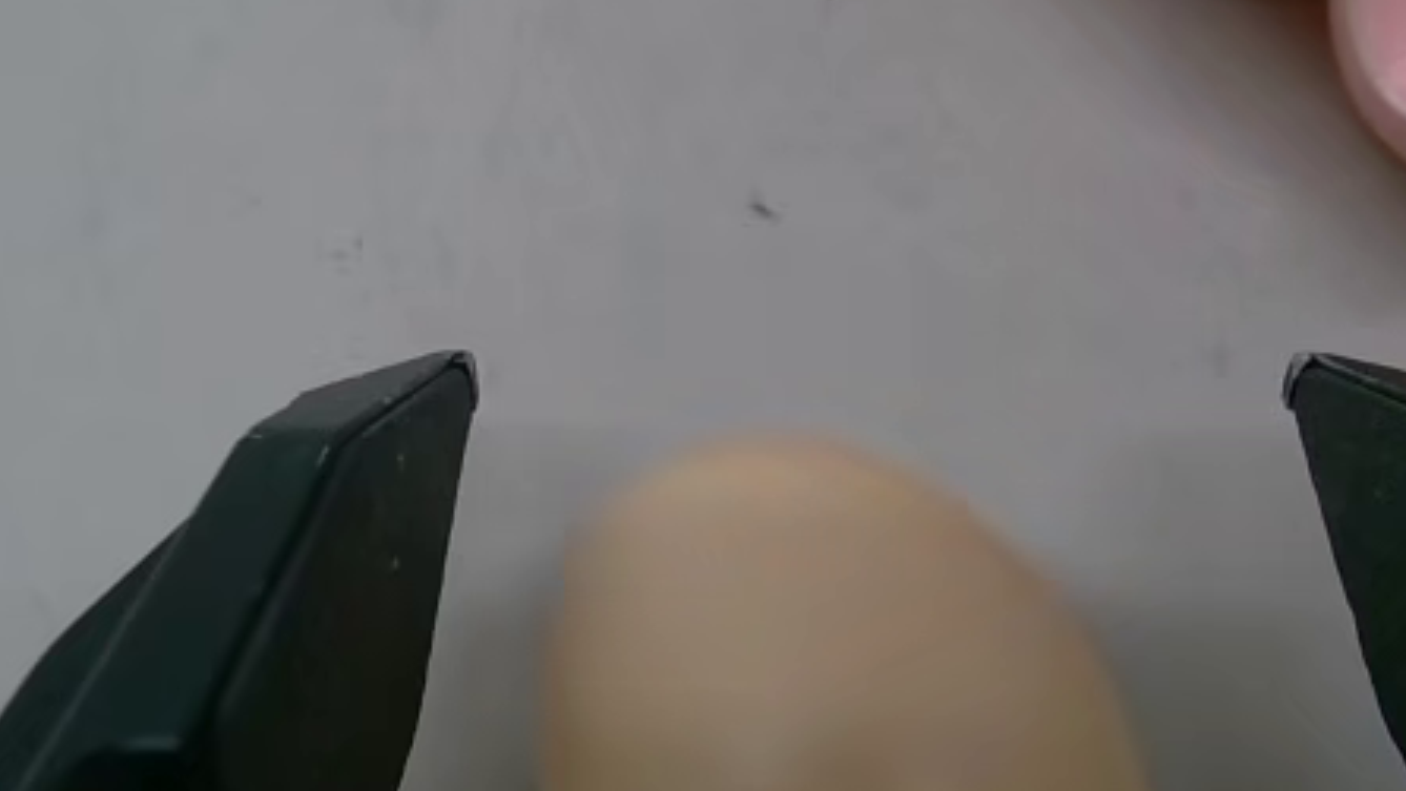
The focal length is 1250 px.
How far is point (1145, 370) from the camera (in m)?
0.119
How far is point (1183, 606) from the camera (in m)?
0.103
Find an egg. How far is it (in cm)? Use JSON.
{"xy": [846, 742], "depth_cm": 8.2}
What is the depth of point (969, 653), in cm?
8.8
